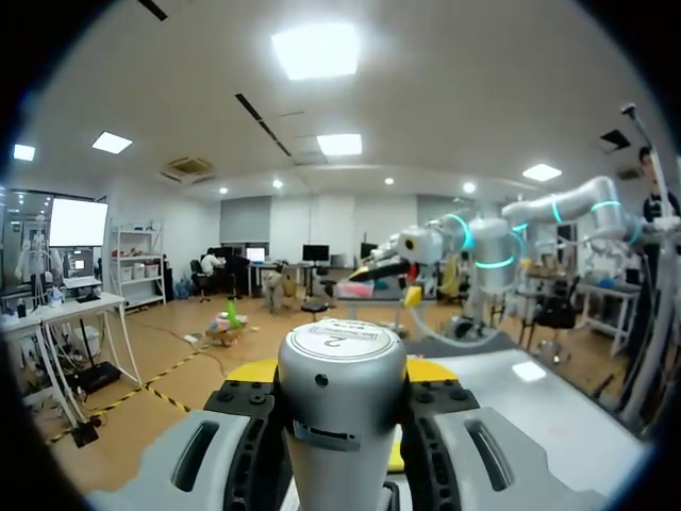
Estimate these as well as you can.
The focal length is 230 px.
Estimate how far from the lens the probe @ (341, 415) is.
1) 0.1 ft
2) 0.5 ft
3) 0.3 ft
4) 0.2 ft
4
please estimate depth for the spot at pixel (289, 283)
1) 21.8 ft
2) 11.8 ft
2
Which of these two is further from the camera: the spot at pixel (375, 122), the spot at pixel (253, 81)?
1) the spot at pixel (375, 122)
2) the spot at pixel (253, 81)
1
depth of the spot at pixel (482, 183)
1) 12.4 ft
2) 27.1 ft
3) 59.5 ft
4) 5.6 ft
1
what is distance between the probe @ (341, 415) and the spot at pixel (289, 283)
1) 24.2 ft
2) 48.6 ft
3) 12.0 ft
3
